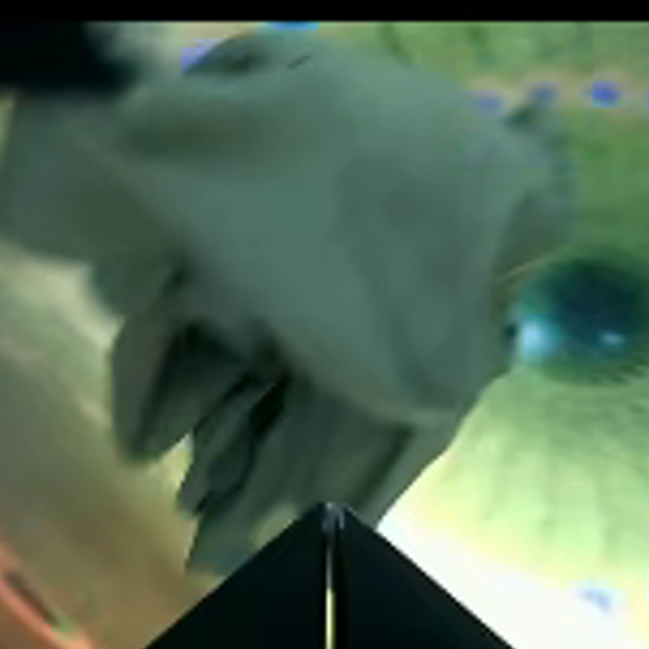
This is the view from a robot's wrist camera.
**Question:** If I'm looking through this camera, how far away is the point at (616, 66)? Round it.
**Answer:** 73 cm

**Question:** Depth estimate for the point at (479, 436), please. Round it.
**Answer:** 55 cm

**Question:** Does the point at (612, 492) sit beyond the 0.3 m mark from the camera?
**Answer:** Yep

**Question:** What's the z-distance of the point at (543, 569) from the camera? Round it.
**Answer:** 50 cm

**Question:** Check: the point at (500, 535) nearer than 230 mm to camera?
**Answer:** Nope

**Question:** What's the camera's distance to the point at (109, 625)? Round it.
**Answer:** 49 cm

